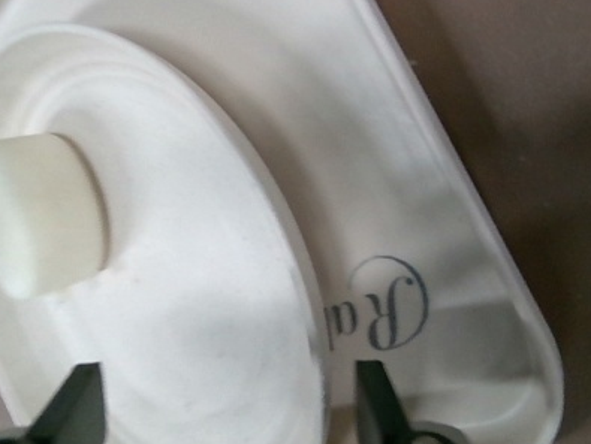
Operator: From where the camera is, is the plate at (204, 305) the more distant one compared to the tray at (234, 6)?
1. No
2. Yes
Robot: 2. Yes
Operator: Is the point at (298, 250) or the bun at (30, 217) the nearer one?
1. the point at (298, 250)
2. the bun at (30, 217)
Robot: 1. the point at (298, 250)
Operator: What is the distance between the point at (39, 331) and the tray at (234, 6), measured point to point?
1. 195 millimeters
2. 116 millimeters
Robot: 1. 195 millimeters
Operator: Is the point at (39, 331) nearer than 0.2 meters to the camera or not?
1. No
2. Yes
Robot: 1. No
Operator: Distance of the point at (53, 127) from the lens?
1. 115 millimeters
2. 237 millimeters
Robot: 2. 237 millimeters
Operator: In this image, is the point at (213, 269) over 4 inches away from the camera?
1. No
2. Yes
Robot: 2. Yes
